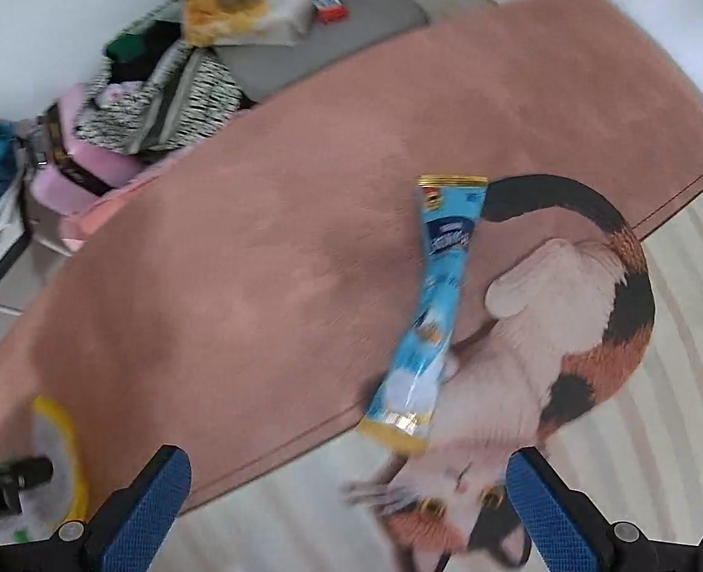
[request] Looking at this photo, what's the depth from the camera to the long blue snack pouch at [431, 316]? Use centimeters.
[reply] 21.6 cm
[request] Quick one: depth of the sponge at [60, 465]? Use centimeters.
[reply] 21.4 cm
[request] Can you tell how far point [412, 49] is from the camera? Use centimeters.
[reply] 28.0 cm
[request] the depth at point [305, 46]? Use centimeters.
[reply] 64.4 cm
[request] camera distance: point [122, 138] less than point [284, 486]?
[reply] no
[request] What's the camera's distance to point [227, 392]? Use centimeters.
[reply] 24.0 cm
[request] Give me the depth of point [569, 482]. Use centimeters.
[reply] 20.2 cm
